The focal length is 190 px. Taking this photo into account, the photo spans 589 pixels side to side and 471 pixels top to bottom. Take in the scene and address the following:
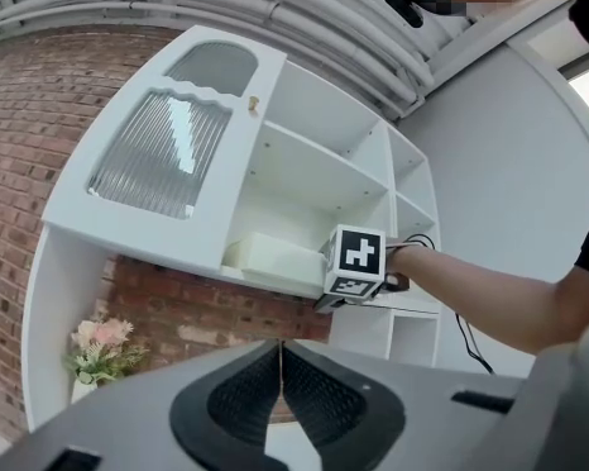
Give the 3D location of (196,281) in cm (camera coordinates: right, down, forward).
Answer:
(-28.7, 13.4, 50.6)

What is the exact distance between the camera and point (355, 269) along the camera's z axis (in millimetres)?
234

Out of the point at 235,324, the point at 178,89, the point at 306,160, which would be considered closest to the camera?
the point at 178,89

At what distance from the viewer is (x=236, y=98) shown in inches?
13.31

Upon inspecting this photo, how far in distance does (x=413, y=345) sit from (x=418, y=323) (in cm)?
7.8

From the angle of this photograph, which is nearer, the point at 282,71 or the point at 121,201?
the point at 121,201

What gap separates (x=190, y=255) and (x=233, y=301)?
34.9 cm

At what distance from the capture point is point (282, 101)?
61.9cm

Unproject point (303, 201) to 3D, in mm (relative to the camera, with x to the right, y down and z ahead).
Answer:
(33, -116, 651)

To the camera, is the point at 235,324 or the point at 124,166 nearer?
the point at 124,166

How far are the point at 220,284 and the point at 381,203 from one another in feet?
1.753

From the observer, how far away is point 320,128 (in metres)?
0.715

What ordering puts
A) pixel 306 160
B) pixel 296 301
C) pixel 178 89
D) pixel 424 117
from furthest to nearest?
pixel 424 117 > pixel 296 301 > pixel 306 160 > pixel 178 89

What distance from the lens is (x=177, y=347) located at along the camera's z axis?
433mm

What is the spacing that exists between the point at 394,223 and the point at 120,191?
0.600 m

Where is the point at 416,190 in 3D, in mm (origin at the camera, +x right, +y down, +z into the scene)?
(531, -200, 755)

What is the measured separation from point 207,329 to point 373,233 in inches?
20.12

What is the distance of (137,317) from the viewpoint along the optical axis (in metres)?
0.404

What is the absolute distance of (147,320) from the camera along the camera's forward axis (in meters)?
0.415

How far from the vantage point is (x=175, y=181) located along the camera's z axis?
25.8cm

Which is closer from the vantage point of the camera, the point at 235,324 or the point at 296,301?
the point at 235,324

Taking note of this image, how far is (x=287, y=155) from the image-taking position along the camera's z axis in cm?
45.5

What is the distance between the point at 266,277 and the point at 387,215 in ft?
1.260
